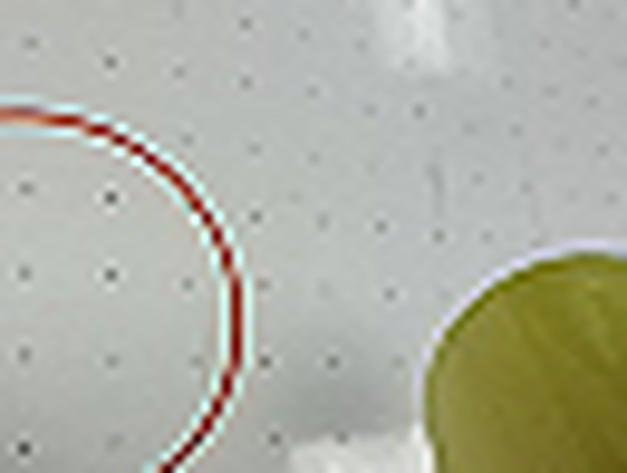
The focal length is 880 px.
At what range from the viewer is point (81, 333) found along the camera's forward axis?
261mm

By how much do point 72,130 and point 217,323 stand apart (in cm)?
7.6

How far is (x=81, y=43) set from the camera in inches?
11.46

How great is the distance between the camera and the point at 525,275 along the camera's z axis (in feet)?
0.492

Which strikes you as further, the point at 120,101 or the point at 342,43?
the point at 342,43

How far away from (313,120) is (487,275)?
0.297 ft

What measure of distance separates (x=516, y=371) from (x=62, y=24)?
21.3cm

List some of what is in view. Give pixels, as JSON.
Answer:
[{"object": "clear red-rimmed bowl", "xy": [24, 313]}]

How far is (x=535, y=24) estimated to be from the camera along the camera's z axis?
39.9 centimetres

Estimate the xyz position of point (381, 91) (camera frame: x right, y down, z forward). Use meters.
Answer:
(0.027, -0.057, 0.344)

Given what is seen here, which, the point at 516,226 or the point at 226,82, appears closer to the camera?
the point at 226,82

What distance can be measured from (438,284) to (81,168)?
0.135m

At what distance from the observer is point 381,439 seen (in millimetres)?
295

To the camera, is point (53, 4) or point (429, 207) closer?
point (53, 4)

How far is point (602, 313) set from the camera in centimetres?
13.2

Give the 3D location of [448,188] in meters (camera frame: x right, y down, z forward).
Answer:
(0.053, -0.019, 0.344)

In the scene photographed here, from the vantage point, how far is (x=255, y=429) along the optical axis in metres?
0.276

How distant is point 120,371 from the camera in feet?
0.862
